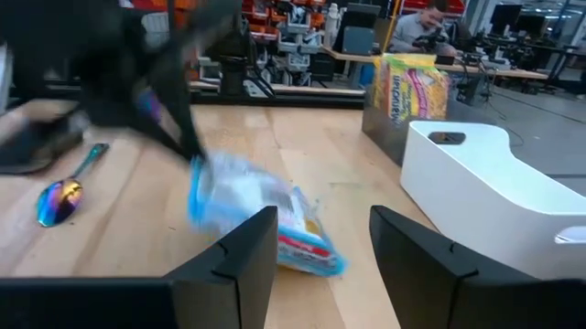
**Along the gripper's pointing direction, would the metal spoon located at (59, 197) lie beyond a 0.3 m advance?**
No

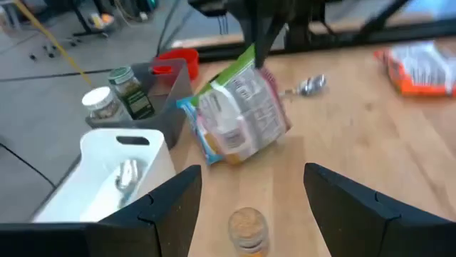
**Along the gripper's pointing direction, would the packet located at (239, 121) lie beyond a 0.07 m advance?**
Yes

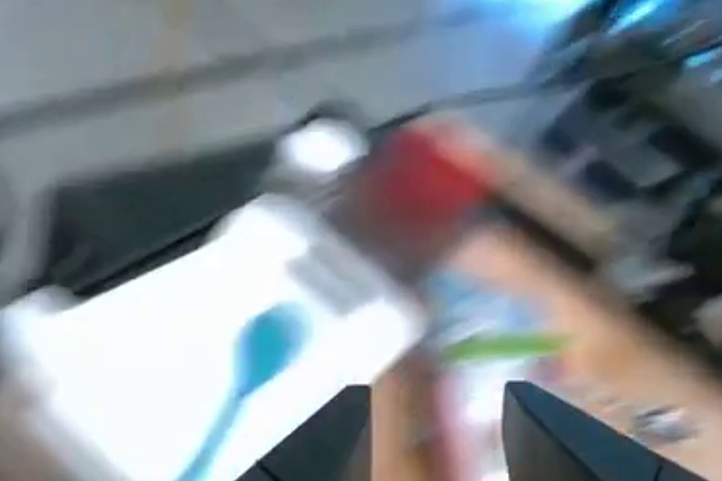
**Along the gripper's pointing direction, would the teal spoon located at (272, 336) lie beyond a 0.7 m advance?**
No

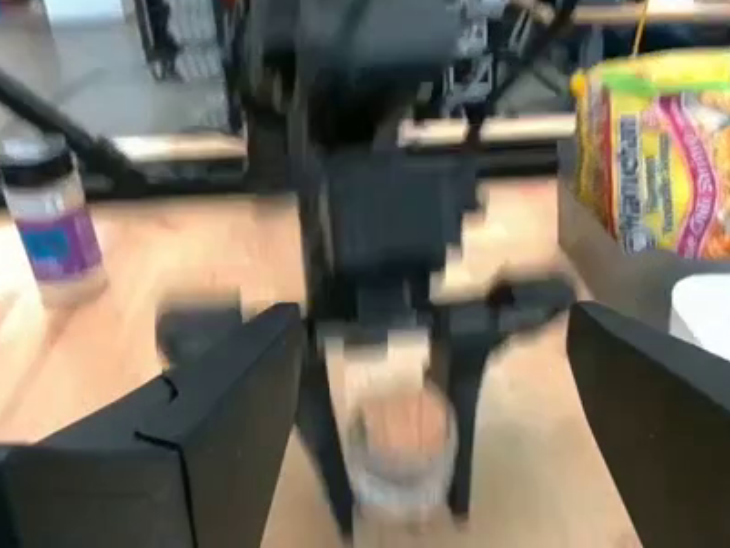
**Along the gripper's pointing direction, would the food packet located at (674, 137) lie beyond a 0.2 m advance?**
Yes

